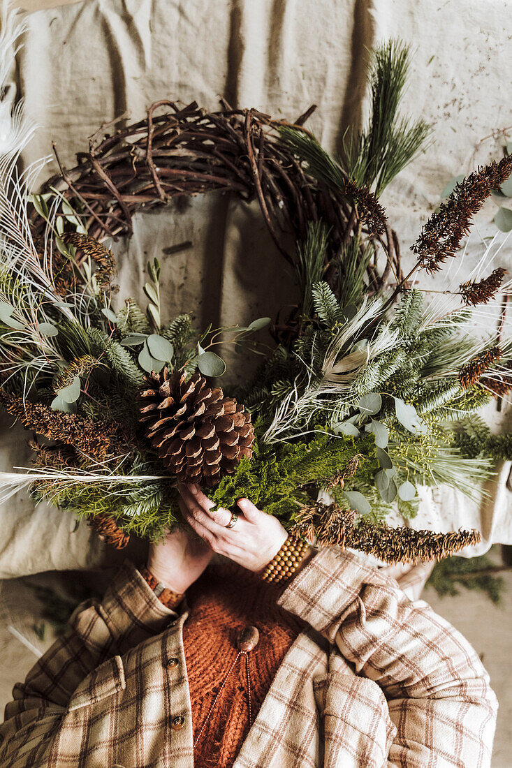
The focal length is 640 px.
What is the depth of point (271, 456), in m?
0.764
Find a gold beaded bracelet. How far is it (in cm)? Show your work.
Position in the image: (285, 560)
Endpoints: (267, 581), (302, 540)
Size in the image = √((302 - 267)² + (581 - 540)²) = 54 px
Actual size ≈ 6.9 cm
Distance = focal length · actual size / size in the image = 640 · 6.9 / 54 = 81.8 cm
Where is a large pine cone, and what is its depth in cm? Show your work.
Position in the image: (193, 426)
Endpoints: (144, 380), (235, 466)
Size in the image = √((235 - 144)² + (466 - 380)²) = 125 px
Actual size ≈ 13.5 cm
Distance = focal length · actual size / size in the image = 640 · 13.5 / 125 = 69.1 cm
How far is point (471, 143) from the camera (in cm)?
93.6
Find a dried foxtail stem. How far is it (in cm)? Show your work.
Position in the image: (377, 535)
Endpoints: (295, 523), (476, 543)
Size in the image = √((476 - 295)² + (543 - 523)²) = 182 px
Actual size ≈ 21.8 cm
Distance = focal length · actual size / size in the image = 640 · 21.8 / 182 = 76.7 cm
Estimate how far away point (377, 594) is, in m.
0.809
